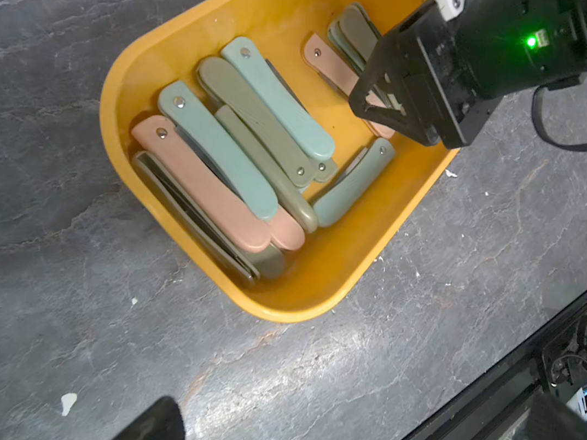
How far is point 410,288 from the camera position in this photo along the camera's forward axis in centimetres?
31.5

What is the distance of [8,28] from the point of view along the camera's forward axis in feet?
0.739

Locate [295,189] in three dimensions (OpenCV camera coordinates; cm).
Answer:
(0.3, -2.0, 25.6)

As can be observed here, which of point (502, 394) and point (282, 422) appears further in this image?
point (502, 394)

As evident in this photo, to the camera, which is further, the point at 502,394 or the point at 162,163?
the point at 502,394

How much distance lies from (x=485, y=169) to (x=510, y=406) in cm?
23.1

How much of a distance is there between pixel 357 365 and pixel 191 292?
13.8 centimetres

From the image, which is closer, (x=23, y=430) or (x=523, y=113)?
(x=23, y=430)

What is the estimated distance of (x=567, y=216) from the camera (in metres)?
0.418

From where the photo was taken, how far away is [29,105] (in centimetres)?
22.6

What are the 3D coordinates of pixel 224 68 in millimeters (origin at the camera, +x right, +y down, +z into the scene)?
(-42, -91, 241)

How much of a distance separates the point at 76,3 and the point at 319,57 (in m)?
0.154

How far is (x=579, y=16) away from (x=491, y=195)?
26.1 centimetres

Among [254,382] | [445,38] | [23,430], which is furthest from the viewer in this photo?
[254,382]

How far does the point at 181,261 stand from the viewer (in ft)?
0.817

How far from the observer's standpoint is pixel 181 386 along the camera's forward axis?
0.802ft

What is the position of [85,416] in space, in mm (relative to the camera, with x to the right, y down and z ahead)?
(-110, 100, 226)

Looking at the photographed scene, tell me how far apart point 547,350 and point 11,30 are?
0.507 meters

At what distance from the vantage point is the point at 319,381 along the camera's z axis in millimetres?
278

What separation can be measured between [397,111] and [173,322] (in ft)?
0.622

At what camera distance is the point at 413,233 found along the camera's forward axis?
1.053 feet

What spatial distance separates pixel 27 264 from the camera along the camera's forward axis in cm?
22.2

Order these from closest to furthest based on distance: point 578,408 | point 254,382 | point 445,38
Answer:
1. point 445,38
2. point 254,382
3. point 578,408
